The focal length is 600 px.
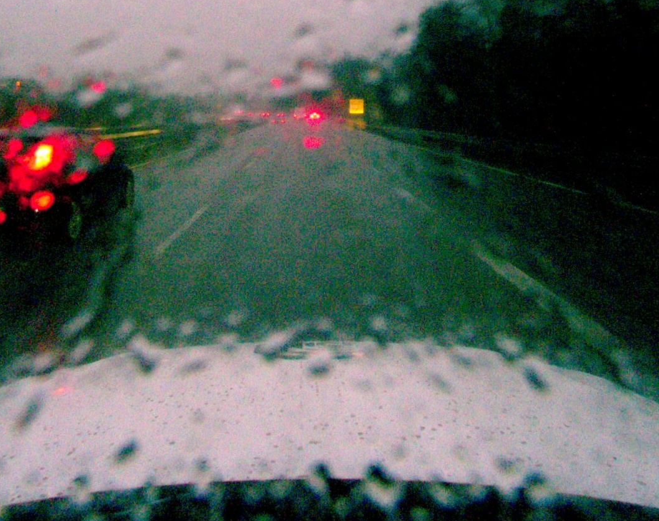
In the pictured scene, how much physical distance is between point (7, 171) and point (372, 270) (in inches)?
145

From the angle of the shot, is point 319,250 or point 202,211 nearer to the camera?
point 319,250

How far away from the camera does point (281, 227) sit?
8.29m

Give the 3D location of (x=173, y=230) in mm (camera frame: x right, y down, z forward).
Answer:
(-2106, -396, 8189)

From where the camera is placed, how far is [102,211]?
329 inches

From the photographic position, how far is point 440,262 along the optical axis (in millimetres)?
6510

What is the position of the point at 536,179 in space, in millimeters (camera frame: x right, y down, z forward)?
(4939, -1914, 14616)

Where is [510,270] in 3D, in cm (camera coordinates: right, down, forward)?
(179, 6, 627)

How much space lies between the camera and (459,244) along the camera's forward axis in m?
7.53

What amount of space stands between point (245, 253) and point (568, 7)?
1867cm

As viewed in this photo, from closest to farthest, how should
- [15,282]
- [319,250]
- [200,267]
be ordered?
[15,282], [200,267], [319,250]

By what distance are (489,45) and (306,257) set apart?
24500 mm

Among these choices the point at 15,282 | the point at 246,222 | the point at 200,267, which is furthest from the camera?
the point at 246,222

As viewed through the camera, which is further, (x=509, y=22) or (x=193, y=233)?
(x=509, y=22)

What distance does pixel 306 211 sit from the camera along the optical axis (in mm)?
10075

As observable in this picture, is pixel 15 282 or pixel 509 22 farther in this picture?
pixel 509 22

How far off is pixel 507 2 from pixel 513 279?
65.8 feet

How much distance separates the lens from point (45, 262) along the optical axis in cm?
623

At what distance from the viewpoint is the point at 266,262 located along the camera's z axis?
21.8 ft

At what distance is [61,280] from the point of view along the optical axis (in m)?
5.92

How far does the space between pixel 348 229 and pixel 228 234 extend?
1.62 m

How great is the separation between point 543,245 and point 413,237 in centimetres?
151

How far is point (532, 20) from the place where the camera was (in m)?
23.3
